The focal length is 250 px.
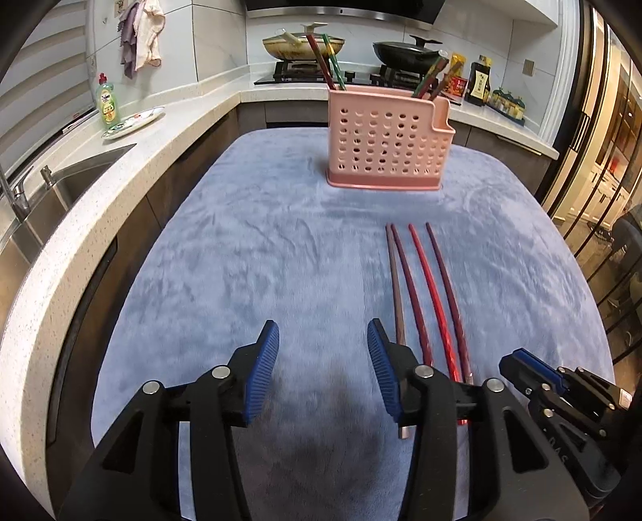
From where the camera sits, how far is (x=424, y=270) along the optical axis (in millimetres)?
253

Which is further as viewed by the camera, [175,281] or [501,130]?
[501,130]

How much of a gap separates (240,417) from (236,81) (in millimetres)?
1089

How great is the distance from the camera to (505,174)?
444 millimetres

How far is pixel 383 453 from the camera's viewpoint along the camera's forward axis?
140 millimetres

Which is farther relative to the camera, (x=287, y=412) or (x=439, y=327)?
(x=439, y=327)

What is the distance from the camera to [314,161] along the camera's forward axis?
40.8 cm

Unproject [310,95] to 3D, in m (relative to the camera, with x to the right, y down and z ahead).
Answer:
(-0.034, -0.498, 0.631)

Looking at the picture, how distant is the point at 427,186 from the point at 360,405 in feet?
1.083

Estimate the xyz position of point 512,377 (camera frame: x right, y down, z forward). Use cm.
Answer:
(13.8, 8.6, 12.4)

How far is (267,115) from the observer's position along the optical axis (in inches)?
27.12

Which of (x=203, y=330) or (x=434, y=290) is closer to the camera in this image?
(x=203, y=330)

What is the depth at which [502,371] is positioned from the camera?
0.136 meters

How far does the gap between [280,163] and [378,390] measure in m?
0.377

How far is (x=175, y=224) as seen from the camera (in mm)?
300

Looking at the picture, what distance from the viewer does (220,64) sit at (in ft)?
2.214

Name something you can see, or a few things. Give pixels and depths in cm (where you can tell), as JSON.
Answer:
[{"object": "pink perforated utensil holder", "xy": [385, 140], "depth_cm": 29.4}, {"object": "sink", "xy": [60, 188]}, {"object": "plate", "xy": [134, 120], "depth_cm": 47.9}, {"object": "green soap bottle", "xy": [108, 102]}]

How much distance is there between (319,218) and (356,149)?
0.369 ft
